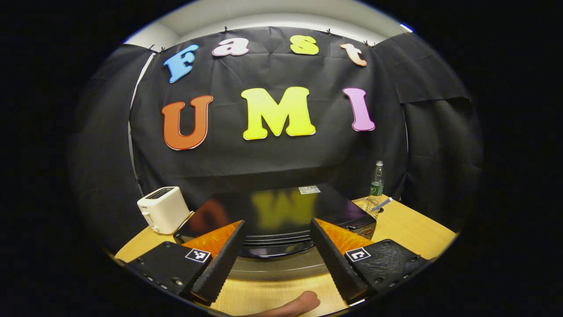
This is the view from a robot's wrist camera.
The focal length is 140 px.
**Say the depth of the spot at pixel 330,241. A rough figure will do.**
9 centimeters

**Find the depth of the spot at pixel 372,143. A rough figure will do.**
68 centimeters

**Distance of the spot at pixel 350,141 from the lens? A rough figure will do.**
66 centimeters

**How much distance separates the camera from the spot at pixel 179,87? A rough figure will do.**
54 centimeters

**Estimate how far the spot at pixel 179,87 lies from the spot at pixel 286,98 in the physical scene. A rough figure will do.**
62 centimeters

